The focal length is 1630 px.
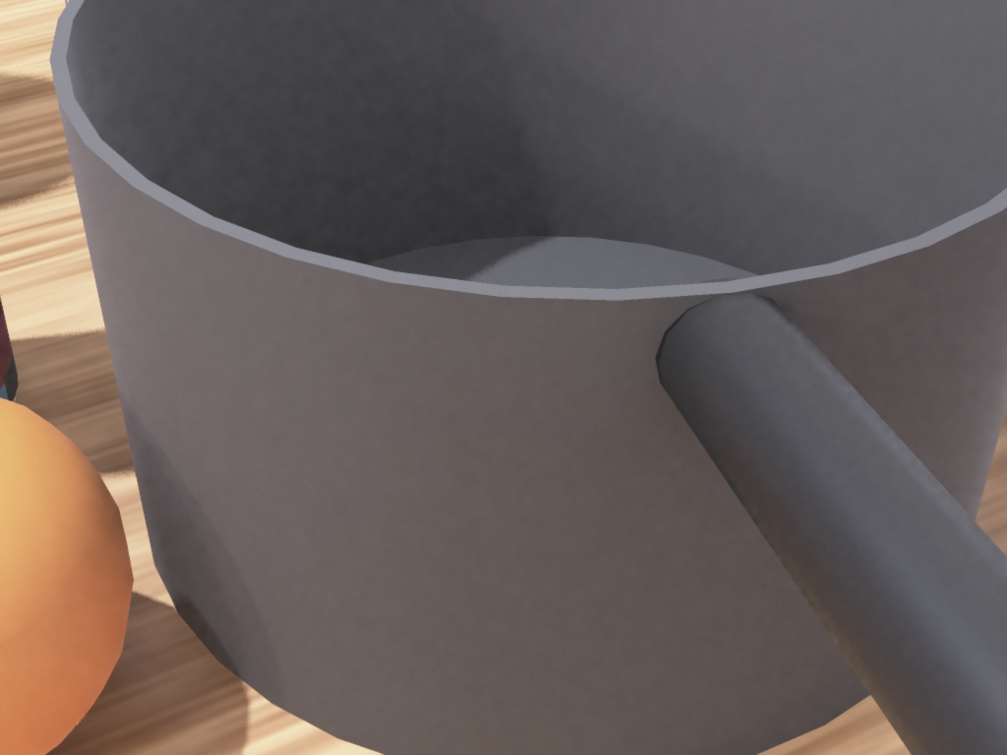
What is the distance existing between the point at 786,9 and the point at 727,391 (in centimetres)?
20.5

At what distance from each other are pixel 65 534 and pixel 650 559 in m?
0.10

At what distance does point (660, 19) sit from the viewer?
421 millimetres

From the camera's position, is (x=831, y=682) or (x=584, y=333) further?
(x=831, y=682)

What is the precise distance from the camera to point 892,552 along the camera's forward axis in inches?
7.20

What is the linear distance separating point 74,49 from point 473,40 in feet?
0.45

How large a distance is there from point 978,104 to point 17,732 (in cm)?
23.9

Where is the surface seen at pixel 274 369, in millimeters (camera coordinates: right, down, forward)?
(-38, -1, 268)

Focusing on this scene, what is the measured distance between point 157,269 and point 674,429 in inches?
3.58

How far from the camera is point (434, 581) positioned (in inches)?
11.18

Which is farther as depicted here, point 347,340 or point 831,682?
point 831,682

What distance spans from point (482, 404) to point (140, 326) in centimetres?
7.3

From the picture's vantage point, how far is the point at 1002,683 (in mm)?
161

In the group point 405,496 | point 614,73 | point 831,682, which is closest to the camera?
point 405,496

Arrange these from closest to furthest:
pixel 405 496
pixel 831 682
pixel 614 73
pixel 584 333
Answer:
pixel 584 333 → pixel 405 496 → pixel 831 682 → pixel 614 73

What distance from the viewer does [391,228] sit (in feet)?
1.48

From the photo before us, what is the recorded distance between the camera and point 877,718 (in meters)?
0.33

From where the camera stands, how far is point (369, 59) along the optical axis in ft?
1.37

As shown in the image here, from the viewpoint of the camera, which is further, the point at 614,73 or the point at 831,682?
the point at 614,73

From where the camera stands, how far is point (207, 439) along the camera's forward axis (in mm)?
293

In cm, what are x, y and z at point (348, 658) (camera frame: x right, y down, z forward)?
(-2.9, 5.3, 30.6)

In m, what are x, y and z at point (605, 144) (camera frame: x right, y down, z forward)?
(0.028, -0.064, 0.445)

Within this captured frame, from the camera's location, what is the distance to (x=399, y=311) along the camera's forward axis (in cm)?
24.9
